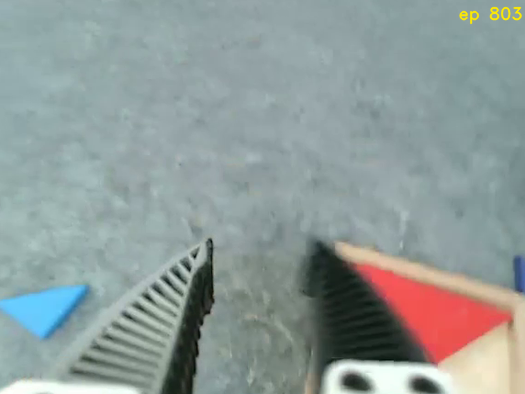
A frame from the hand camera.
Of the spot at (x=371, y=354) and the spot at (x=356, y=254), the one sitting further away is the spot at (x=356, y=254).
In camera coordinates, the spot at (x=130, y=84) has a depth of 27.4 cm.
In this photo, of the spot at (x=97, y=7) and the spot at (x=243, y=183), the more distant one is the spot at (x=97, y=7).
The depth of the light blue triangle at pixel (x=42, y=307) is 21.1 cm.
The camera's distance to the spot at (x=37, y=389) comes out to 7.1 cm.
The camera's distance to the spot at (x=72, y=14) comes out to 29.5 cm.
